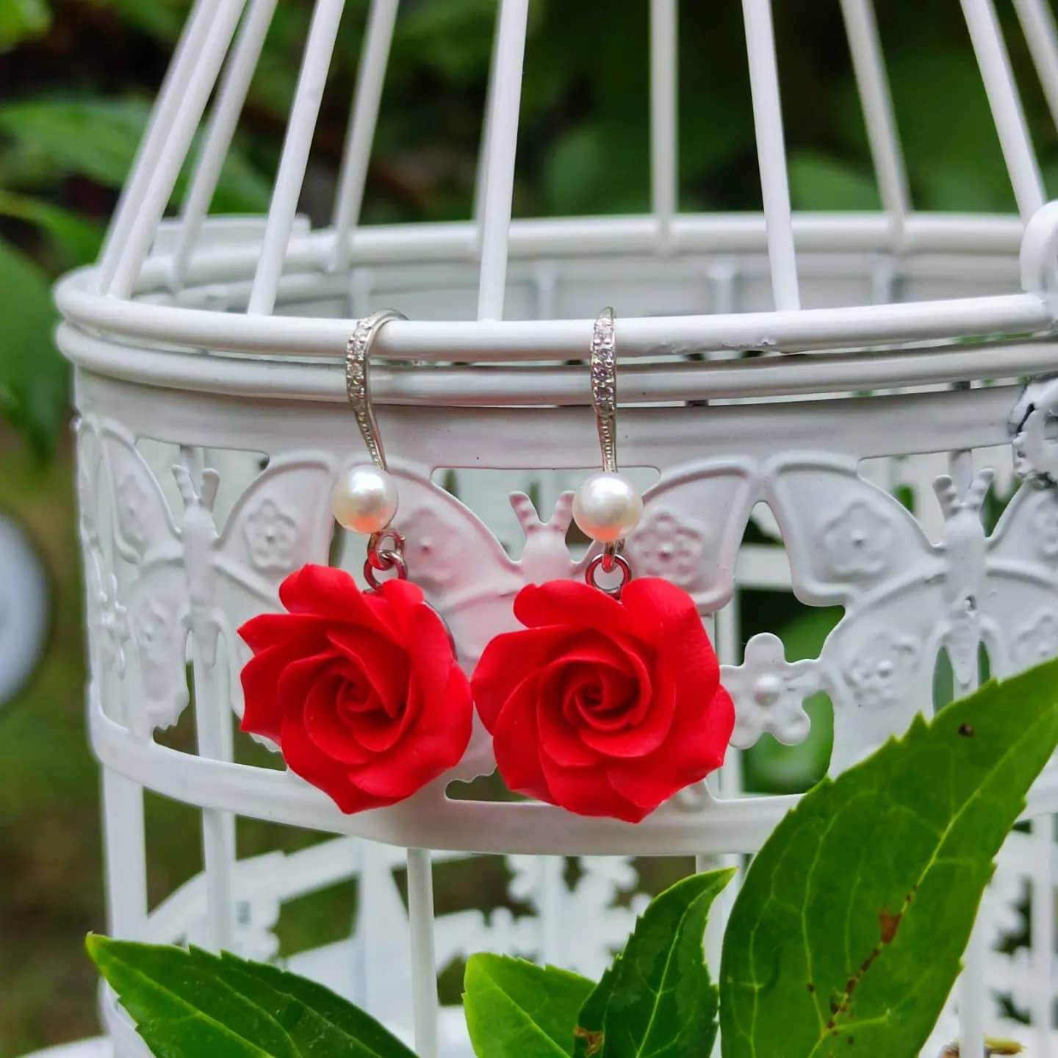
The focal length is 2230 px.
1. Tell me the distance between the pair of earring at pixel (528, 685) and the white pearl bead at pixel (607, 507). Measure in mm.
Approx. 17mm
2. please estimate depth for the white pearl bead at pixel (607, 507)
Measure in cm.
Approx. 20cm
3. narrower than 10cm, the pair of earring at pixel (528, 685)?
Yes
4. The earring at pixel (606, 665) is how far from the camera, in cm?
Approx. 20cm
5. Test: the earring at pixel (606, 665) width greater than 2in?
No
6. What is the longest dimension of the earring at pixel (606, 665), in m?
Approx. 0.04m
